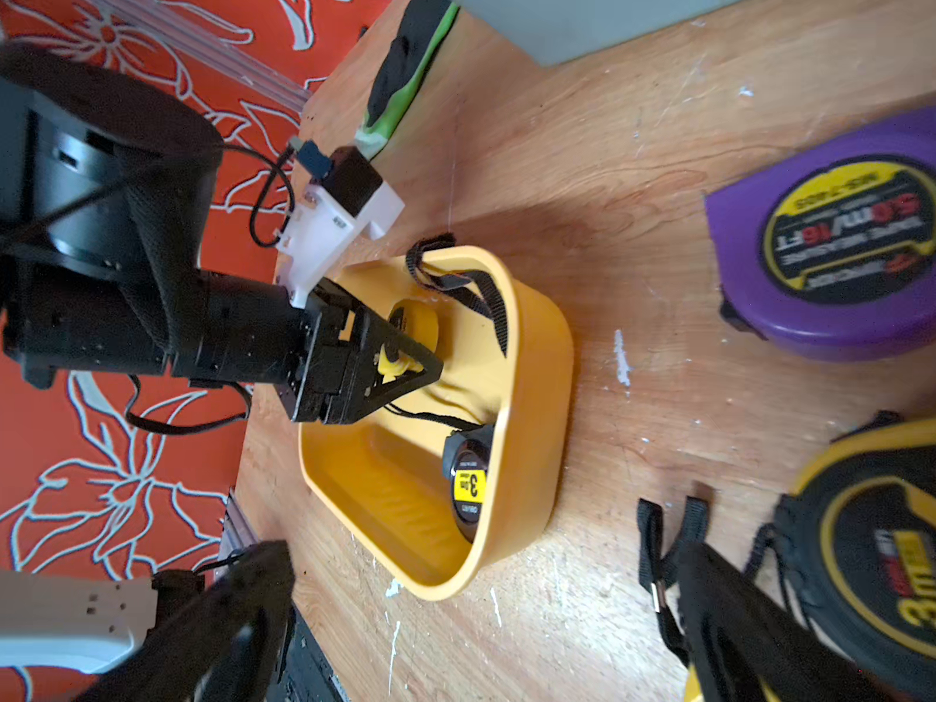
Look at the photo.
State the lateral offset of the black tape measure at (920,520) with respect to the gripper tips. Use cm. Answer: 10.9 centimeters to the right
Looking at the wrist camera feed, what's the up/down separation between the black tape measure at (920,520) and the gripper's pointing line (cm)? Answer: 0.6 centimeters up
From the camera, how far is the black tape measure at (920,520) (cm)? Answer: ~10.0 centimeters
